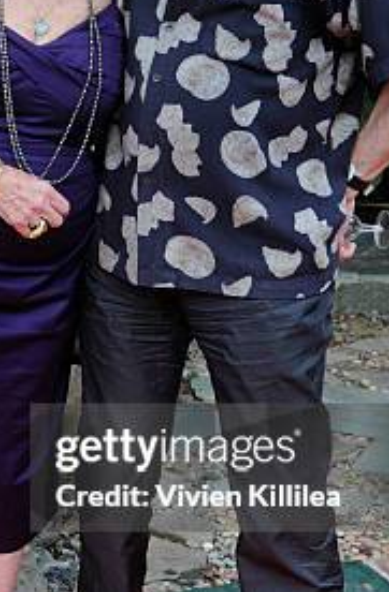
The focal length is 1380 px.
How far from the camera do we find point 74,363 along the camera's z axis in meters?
2.48

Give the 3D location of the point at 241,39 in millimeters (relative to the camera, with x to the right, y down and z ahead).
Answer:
(71, -388, 2069)

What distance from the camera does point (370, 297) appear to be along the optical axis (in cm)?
548

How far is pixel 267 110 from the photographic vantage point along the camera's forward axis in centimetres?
210

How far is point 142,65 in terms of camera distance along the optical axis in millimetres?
2147

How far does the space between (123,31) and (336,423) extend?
2.31 meters

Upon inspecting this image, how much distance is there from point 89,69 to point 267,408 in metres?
0.61

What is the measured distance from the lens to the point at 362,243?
5.68m

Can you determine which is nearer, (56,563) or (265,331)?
(265,331)

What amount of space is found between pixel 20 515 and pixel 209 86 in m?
0.82

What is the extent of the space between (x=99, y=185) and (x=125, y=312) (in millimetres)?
218

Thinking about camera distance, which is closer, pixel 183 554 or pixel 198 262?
pixel 198 262

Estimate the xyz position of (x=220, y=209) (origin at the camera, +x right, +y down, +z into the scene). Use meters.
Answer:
(0.04, -0.14, 2.14)

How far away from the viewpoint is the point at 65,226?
224 centimetres

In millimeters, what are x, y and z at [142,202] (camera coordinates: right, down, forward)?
(-82, -148, 2178)

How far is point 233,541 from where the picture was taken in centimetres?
339

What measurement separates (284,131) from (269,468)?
1.77ft

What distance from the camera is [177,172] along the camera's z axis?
214 cm

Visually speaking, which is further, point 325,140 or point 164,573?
point 164,573

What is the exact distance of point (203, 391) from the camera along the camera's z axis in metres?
4.35

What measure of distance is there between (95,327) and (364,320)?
3.19 metres
